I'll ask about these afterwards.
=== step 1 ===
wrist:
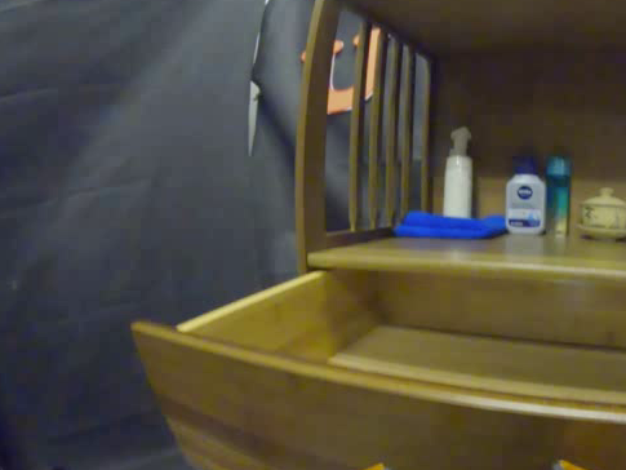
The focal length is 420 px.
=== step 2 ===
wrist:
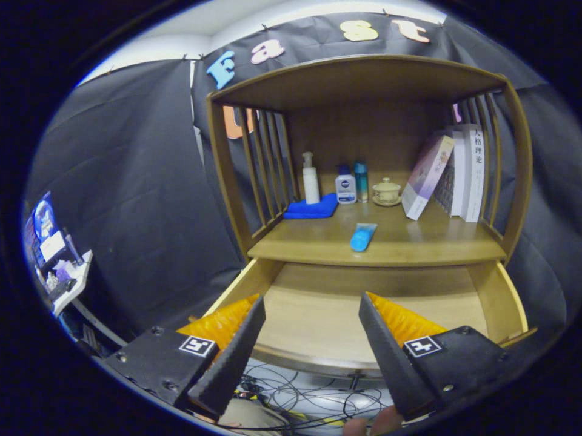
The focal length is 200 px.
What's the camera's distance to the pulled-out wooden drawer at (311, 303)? Approx. 36.5 centimetres
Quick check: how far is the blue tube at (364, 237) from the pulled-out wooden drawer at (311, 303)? Approx. 19.1 centimetres
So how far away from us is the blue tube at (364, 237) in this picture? Approx. 32.9 centimetres
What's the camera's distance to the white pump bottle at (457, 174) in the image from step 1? Approx. 63.0 centimetres
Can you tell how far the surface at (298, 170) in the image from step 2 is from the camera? Approx. 63.9 centimetres
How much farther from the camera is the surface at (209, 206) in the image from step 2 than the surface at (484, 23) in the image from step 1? 65.1 centimetres
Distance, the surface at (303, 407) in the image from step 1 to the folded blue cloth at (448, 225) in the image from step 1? Approx. 42.2 centimetres
